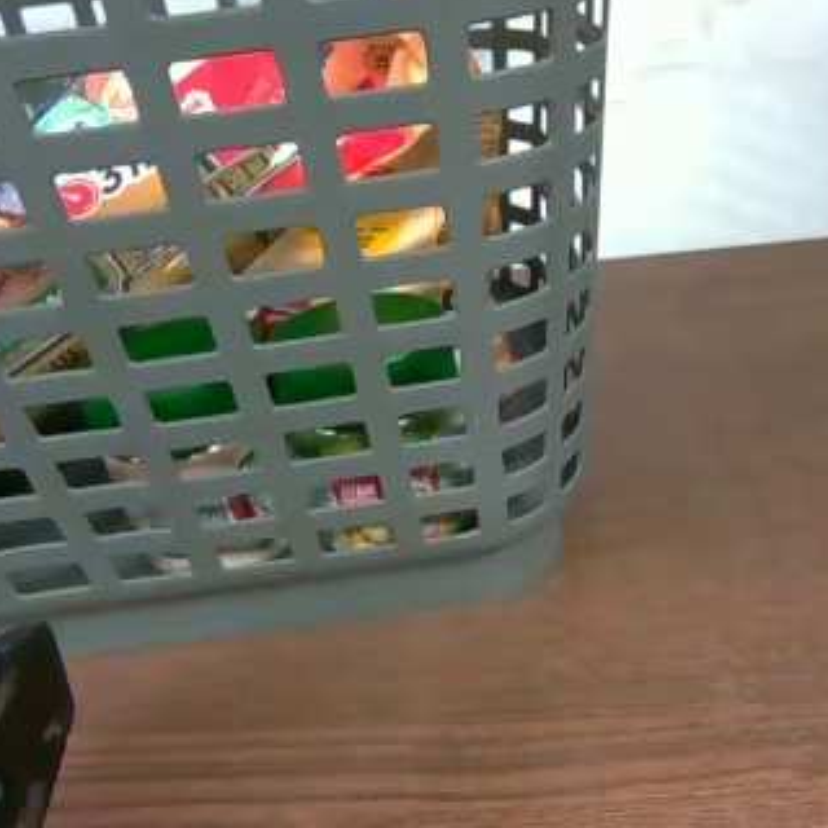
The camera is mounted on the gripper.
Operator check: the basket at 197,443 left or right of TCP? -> left
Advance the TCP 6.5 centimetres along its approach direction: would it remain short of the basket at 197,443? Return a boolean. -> true
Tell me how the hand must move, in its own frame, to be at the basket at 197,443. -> left: 10.3 centimetres, then down: 6.5 centimetres, then forward: 16.1 centimetres
